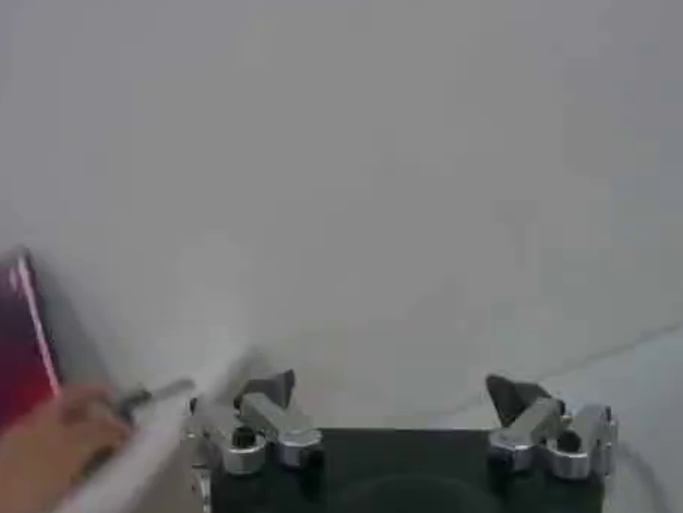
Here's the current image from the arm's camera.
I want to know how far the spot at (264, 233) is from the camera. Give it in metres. ~0.684 m
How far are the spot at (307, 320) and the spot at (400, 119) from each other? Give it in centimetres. ~29.9 cm
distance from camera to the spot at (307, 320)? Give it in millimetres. ~697 mm
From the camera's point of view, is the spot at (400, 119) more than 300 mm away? yes
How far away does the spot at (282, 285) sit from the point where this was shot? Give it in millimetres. ~694 mm
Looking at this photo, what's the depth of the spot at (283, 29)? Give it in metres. ~0.633 m
